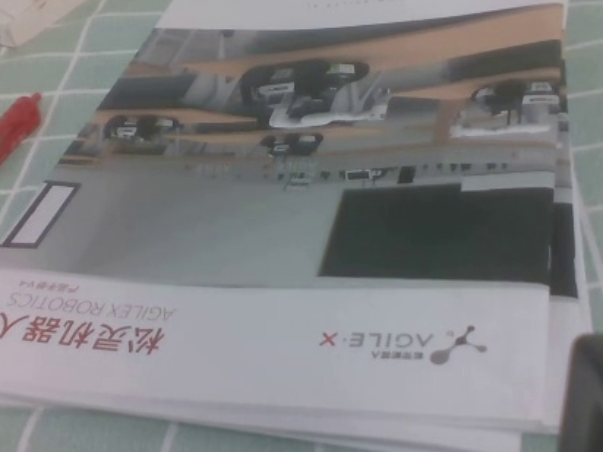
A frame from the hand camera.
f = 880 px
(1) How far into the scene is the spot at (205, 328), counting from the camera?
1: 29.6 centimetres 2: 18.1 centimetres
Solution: 1
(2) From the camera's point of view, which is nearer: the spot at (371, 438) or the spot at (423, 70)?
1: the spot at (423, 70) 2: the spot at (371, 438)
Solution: 2
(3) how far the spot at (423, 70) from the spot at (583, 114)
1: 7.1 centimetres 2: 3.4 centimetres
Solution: 1
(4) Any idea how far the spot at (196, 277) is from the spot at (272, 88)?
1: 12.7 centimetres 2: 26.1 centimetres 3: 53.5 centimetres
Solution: 1
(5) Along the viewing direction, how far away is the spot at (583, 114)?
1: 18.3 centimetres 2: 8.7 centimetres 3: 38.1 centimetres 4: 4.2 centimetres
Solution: 3
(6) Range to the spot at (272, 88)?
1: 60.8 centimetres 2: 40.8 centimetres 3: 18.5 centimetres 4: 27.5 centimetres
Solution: 2
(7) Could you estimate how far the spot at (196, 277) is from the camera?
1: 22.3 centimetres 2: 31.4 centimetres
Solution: 2
